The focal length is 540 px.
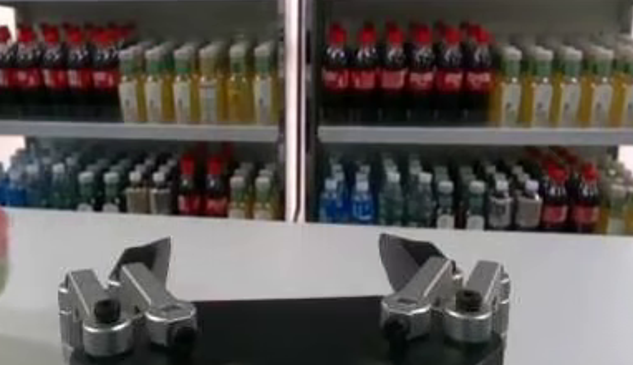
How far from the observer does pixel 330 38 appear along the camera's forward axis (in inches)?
52.55

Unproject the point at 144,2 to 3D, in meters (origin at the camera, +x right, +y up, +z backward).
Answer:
(-0.503, 0.527, -1.545)

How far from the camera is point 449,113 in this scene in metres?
1.371

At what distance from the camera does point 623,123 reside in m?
1.321

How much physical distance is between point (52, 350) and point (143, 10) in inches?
54.29

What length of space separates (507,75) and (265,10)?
0.696 metres

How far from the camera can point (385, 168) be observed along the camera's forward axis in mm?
1455

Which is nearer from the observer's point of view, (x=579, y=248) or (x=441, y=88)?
(x=579, y=248)

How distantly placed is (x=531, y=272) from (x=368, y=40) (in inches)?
37.05

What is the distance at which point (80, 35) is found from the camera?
1.366 m

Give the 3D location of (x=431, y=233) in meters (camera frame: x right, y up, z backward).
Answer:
(0.123, -0.054, -0.595)

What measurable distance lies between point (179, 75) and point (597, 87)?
1.016m

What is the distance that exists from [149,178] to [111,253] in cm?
100.2

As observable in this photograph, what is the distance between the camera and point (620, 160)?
164.5 cm

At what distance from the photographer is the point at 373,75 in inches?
53.21

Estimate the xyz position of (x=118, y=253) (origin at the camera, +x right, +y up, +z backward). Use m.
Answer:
(-0.195, -0.069, -0.527)

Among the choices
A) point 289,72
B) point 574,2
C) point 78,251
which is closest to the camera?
point 78,251

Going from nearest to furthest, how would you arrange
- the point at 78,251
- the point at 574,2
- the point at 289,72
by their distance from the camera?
the point at 78,251 → the point at 289,72 → the point at 574,2

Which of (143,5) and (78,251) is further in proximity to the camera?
(143,5)

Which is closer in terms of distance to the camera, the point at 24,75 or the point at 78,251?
the point at 78,251

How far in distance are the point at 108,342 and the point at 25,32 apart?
1480 millimetres

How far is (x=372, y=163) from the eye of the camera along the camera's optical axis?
1.564m

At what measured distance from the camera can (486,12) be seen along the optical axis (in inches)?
59.72
